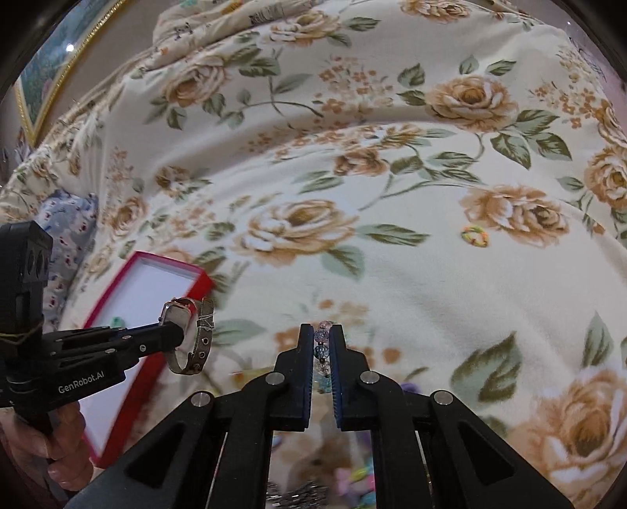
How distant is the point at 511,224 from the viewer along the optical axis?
200mm

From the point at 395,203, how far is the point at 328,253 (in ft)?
0.35

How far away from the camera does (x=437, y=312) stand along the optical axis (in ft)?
0.55

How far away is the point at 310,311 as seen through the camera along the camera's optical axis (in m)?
0.21

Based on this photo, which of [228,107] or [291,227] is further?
[228,107]

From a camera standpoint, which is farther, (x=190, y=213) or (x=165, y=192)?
(x=165, y=192)

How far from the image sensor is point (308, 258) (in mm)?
249

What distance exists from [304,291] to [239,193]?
263 millimetres

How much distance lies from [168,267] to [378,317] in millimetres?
298

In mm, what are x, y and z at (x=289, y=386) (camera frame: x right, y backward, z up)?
(-8, -73, -45)

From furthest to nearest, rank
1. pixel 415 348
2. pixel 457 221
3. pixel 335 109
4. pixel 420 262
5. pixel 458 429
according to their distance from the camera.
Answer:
pixel 335 109
pixel 457 221
pixel 420 262
pixel 415 348
pixel 458 429

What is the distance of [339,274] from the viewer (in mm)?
223

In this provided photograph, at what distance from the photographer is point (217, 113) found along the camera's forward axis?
0.43 m

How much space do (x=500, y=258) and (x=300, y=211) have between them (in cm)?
24.0

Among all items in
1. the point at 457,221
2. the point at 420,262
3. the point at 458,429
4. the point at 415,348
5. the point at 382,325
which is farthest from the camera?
the point at 457,221

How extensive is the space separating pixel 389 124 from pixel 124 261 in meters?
0.63

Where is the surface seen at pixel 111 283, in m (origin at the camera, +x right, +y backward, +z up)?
(-0.346, -0.304, -0.043)

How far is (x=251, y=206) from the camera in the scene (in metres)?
0.36

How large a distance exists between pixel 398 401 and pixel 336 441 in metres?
0.10

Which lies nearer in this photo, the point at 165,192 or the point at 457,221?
the point at 457,221

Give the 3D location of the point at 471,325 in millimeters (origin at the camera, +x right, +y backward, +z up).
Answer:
(120, -150, -52)

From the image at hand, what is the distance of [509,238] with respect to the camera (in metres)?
0.19

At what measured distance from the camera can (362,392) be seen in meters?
0.07
